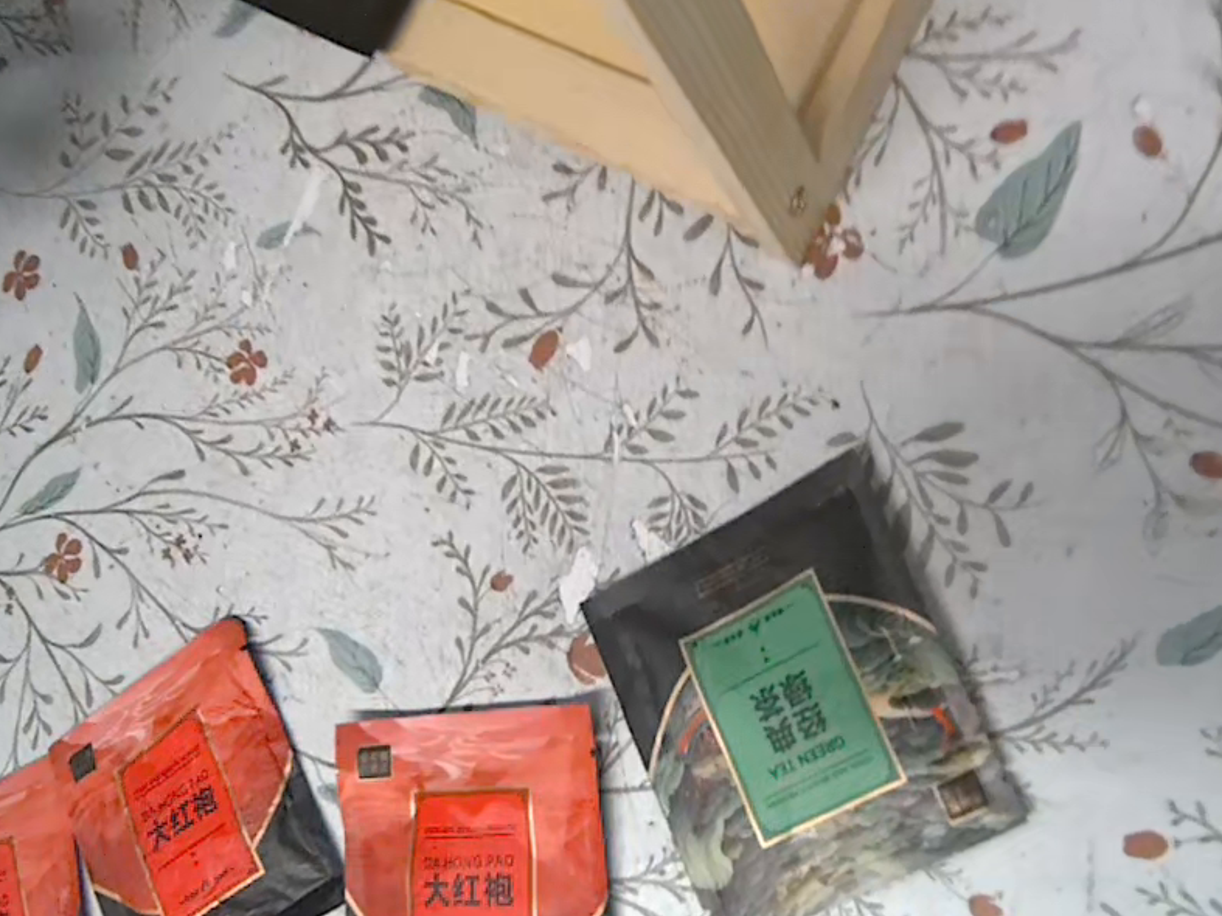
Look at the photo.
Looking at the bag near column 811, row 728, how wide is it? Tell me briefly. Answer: Roughly 8.0 cm.
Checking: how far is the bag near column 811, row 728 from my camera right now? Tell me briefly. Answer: It's roughly 24.9 cm from the lens.
